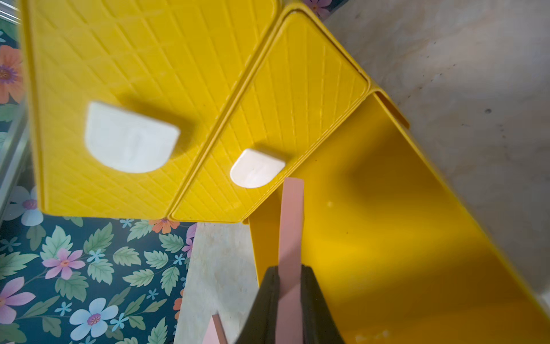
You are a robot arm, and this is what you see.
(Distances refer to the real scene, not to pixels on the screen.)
Operator: how far is it the spot at (98, 285) to the spot at (225, 162)
Roughly is fine.
Robot: 66 cm.
Operator: Is the gap between the camera and the spot at (168, 181) smaller than 8 cm?
Robot: No.
Operator: Along the viewing direction, how far away is the spot at (225, 162)? Roughly is fine.
Robot: 14 cm.
Operator: Find the depth of the spot at (229, 127). Roughly is fine.
Robot: 12 cm.
Operator: I want to know how far the spot at (168, 181) is from the spot at (251, 79). Roughly is fine.
Robot: 9 cm.
Operator: Report the depth value at the spot at (98, 285). Roughly is fine.
Robot: 52 cm.
Operator: From the spot at (464, 126), how far is the spot at (229, 127)? Roughly is fine.
Robot: 18 cm.
